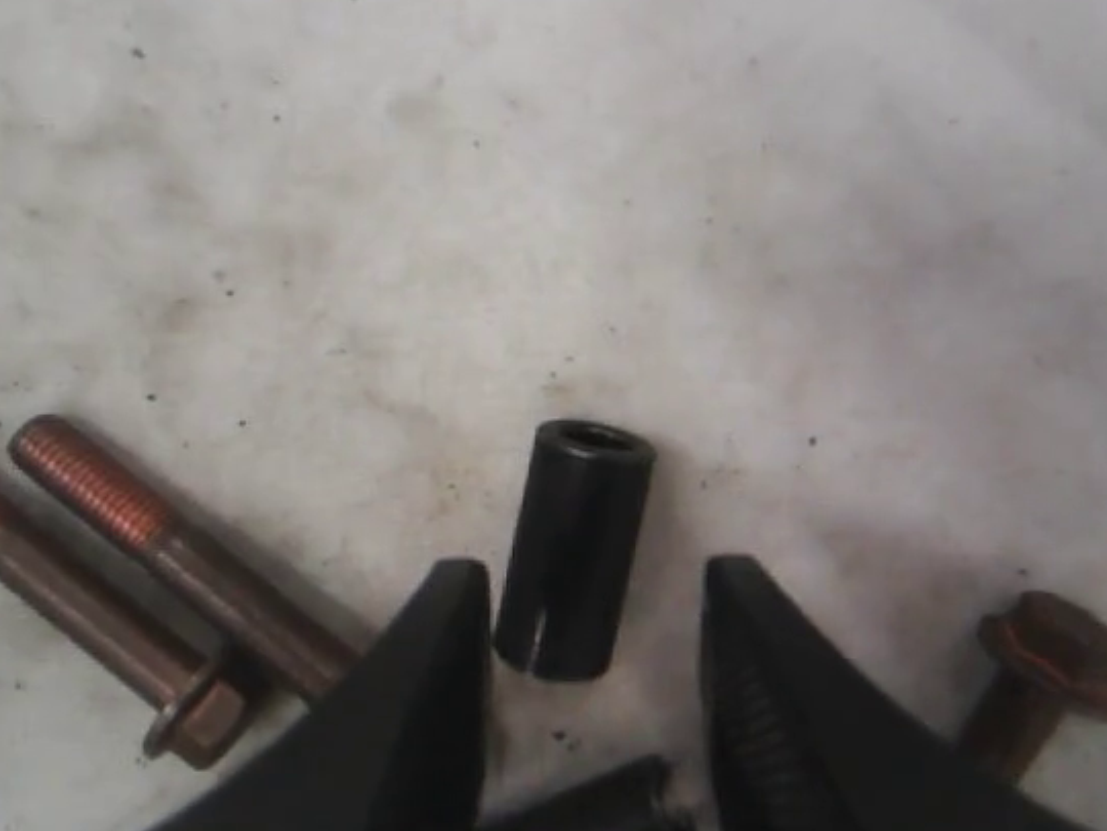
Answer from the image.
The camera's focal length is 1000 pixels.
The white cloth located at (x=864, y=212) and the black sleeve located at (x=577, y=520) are 6.1cm apart.
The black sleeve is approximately 1.7cm in width.
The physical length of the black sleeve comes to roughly 3.7cm.
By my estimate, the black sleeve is 14.0cm from the camera.
